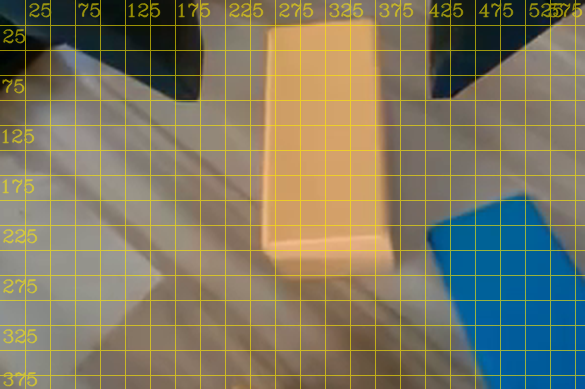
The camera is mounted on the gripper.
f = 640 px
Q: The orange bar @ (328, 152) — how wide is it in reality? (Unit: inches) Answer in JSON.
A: {"value_in": 1.1}
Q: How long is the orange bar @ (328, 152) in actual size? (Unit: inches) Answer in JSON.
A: {"value_in": 2.6}
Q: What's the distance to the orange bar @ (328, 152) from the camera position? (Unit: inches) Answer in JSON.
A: {"value_in": 5.9}
